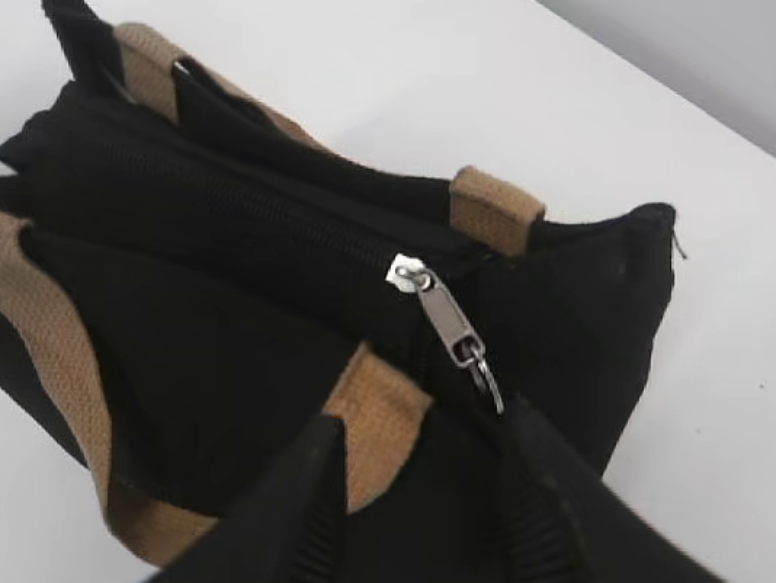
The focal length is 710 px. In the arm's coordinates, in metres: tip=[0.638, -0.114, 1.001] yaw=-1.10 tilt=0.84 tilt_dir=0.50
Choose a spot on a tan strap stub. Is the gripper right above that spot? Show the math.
Tan strap stub: at (490, 210)
Going straight down, the gripper lands at: (434, 575)
Gap right in the picture ≈ 0.017 m
Gap up in the picture ≈ 0.069 m
Picture right, in the arm's axes = (cos(yaw), sin(yaw)) = (cos(-1.10), sin(-1.10)) = (0.454, -0.891)
Picture up, in the arm's axes = (-sin(yaw), cos(yaw)) = (0.891, 0.454)
Move = gap right × picture right + gap up × picture up = 0.017 × (0.454, -0.891) + 0.069 × (0.891, 0.454) = (0.069, 0.016) m
New position = tip + move = (0.638, -0.114) + (0.069, 0.016) = (0.707, -0.098) m
Distance to move = √(0.069² + 0.016²) = 0.071 m
Lined up (within 0.02 m)? 0.071 ≥ 0.02, so no
